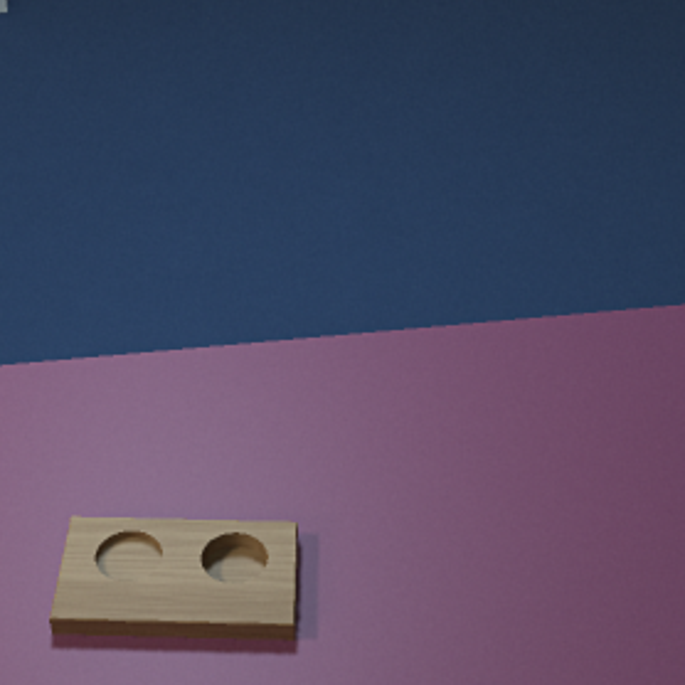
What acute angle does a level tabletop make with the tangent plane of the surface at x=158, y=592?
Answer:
About 0°
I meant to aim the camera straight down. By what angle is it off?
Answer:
About 51°
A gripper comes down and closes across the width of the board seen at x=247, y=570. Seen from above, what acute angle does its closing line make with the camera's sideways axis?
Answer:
About 88°
